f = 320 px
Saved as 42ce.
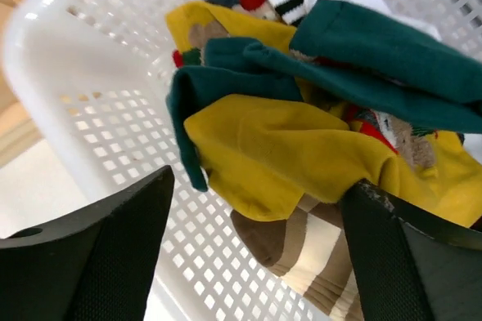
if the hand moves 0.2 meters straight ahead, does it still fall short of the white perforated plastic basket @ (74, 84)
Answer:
No.
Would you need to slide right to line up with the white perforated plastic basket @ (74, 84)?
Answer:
No.
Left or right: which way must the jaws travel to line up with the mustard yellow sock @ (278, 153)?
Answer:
Right.
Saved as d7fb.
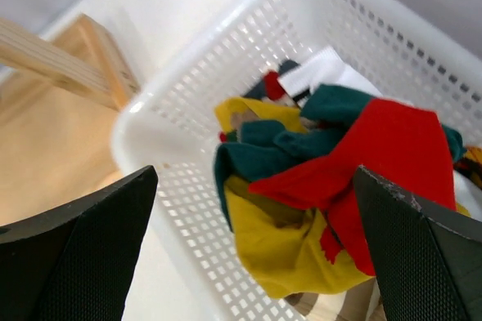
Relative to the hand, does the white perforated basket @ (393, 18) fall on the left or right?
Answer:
Right.
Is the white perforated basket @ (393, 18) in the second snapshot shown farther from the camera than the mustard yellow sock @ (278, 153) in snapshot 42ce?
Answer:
Yes.
